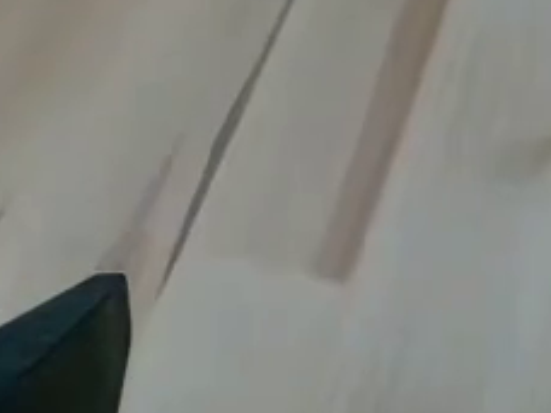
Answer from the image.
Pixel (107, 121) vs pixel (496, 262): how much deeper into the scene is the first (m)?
around 0.045 m
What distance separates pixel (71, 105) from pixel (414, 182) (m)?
around 0.102 m
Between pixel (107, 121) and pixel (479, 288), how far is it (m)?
around 0.111 m
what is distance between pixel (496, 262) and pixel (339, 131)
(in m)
around 0.052 m
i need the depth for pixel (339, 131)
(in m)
around 0.200 m
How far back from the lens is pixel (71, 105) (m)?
around 0.226 m
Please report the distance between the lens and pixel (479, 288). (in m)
around 0.174 m
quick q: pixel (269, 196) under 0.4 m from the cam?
yes
